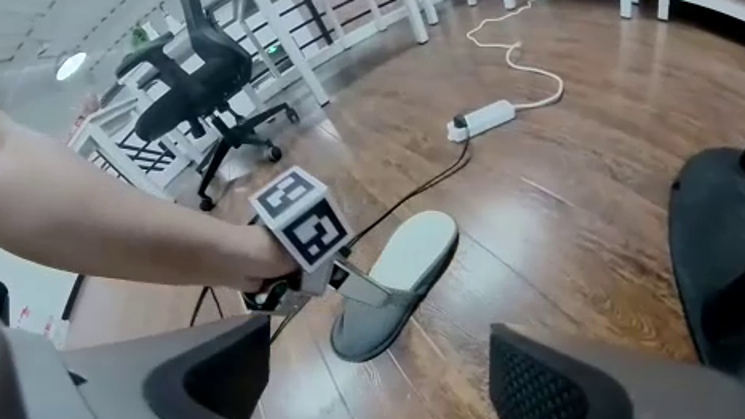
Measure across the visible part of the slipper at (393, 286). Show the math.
True size ≈ 33.6 cm
Endpoints: (342, 359), (446, 214)
Size in pixels = √((446 - 342)² + (359 - 214)²) = 178 px
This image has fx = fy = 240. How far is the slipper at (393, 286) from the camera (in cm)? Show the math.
Depth = focal length × true size / size in pixels = 240 × 33.6 / 178 = 45.3 cm
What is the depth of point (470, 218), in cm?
47.1
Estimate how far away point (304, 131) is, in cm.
113.3
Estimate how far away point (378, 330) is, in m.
0.380
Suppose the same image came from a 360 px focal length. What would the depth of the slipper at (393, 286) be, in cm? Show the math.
Depth = focal length × true size / size in pixels = 360 × 33.6 / 178 = 68.0 cm
